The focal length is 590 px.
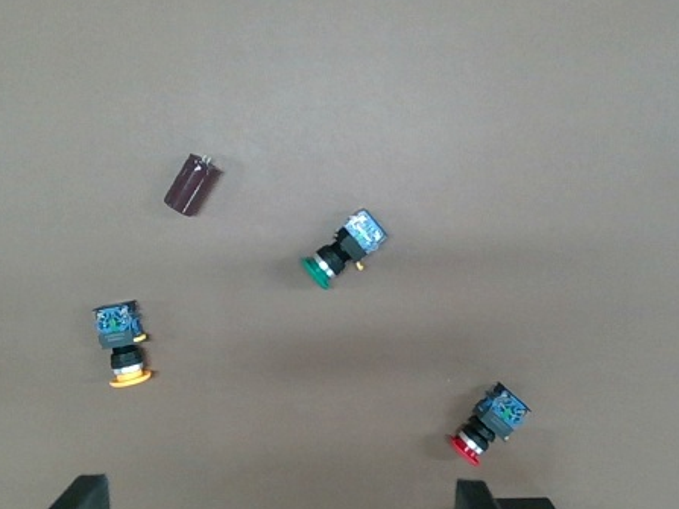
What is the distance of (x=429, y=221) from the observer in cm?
56.1

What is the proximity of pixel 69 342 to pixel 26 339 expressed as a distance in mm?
43

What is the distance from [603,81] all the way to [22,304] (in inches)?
23.38

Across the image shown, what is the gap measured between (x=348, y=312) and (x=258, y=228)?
0.387ft

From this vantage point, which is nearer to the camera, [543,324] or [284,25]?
[284,25]

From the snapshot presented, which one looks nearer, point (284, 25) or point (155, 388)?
point (284, 25)

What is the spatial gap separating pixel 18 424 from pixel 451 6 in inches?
23.14

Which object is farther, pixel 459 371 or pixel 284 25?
pixel 459 371

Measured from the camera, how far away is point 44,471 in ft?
1.944

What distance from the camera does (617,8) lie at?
1.766 feet

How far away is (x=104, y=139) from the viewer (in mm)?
551

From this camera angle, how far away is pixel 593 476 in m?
0.593

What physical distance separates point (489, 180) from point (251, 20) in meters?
0.263

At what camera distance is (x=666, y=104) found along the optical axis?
548mm

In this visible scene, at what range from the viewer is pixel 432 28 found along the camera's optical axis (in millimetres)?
540

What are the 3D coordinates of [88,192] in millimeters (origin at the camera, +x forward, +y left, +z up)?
(557, 239, 59)

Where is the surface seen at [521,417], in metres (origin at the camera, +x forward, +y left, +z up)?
(0.557, -0.174, -0.155)

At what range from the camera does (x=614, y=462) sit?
591 mm

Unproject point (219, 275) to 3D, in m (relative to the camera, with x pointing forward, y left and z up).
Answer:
(0.567, 0.116, -0.021)

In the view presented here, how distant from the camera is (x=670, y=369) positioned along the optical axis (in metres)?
0.579

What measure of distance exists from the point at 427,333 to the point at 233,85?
298 mm
